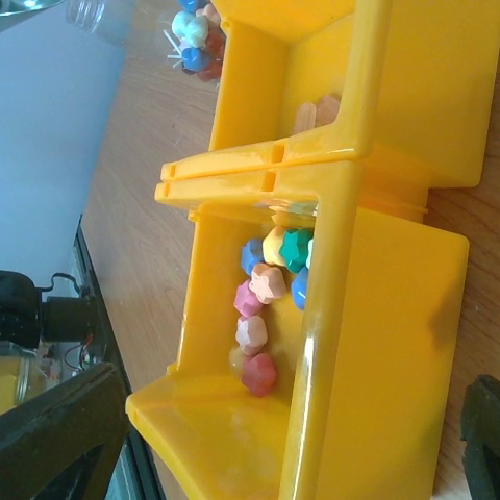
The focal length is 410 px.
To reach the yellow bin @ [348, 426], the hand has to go right.
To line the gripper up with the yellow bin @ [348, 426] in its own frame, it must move 2.7 centimetres down.
